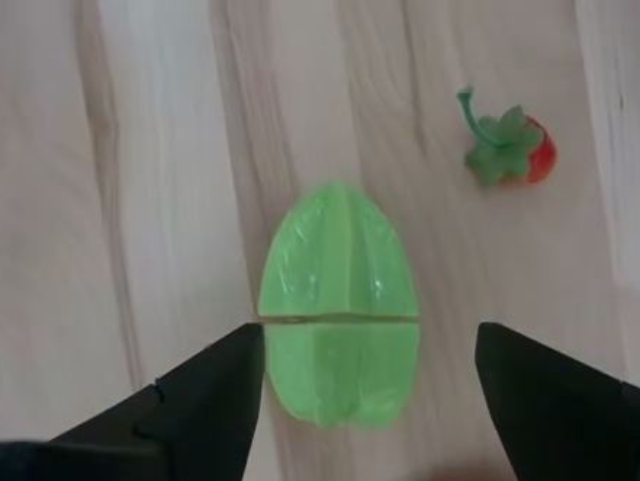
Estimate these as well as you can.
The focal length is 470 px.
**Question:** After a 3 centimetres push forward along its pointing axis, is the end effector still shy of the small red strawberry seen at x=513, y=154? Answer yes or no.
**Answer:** Yes

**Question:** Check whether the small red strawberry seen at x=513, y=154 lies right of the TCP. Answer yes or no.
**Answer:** Yes

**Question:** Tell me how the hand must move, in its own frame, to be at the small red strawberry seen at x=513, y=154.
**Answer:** Right by 5.2 centimetres; up by 3.6 centimetres; forward by 6.9 centimetres

